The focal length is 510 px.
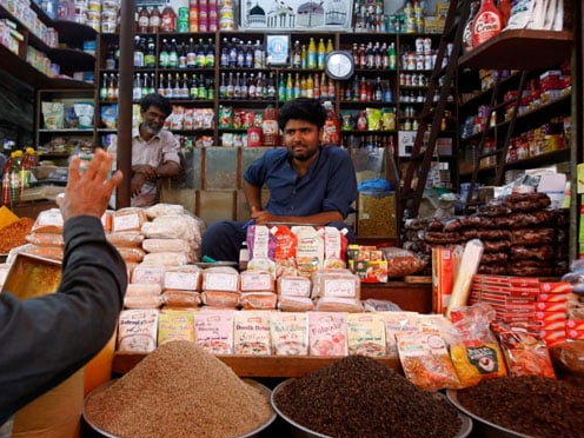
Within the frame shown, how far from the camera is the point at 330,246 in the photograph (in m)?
2.08

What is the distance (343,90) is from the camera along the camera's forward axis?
592cm

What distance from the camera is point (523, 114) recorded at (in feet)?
15.6

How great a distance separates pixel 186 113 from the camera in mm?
5688

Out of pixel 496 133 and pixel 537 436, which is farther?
pixel 496 133

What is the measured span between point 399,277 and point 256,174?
52.7 inches

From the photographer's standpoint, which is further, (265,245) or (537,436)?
(265,245)

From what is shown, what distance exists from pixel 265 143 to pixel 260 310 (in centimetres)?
283

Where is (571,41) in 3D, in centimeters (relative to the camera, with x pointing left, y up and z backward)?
(-116, 73, -215)

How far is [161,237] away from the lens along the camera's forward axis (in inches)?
82.9

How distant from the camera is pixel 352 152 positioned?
14.0 ft

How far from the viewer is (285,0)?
5869mm

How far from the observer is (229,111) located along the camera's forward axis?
18.8ft

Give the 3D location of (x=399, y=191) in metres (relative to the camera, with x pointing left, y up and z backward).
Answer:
(-0.87, 0.22, -4.13)

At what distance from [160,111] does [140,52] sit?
2418 millimetres

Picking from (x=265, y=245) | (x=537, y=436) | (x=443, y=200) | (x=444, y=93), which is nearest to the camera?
(x=537, y=436)

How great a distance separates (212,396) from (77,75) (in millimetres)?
5490

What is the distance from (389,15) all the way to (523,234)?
491 cm

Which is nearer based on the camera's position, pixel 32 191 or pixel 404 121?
pixel 32 191

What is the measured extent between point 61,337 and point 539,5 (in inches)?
87.0

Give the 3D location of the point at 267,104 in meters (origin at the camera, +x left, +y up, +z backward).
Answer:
(0.29, 1.34, -5.89)

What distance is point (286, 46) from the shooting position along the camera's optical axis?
18.7 feet

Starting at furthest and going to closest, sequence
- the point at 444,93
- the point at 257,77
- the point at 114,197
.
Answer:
1. the point at 257,77
2. the point at 444,93
3. the point at 114,197
